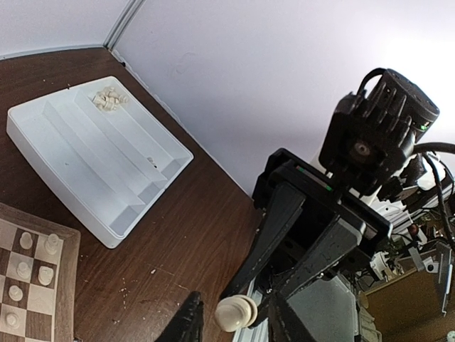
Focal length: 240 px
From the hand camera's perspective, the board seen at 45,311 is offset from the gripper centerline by 117 mm down.
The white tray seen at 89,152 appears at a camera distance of 360 mm.
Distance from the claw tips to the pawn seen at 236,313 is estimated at 14 mm.
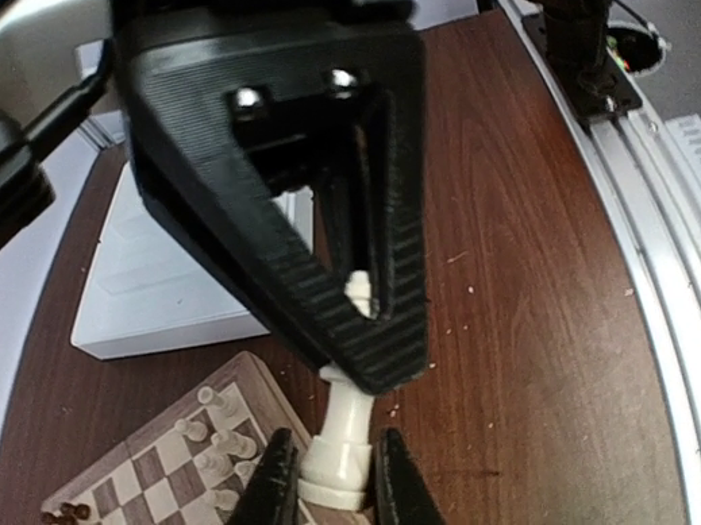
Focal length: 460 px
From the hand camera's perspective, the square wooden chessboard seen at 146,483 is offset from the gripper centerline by 235 mm down.
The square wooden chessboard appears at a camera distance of 302 mm.
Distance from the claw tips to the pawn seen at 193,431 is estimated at 265 mm.
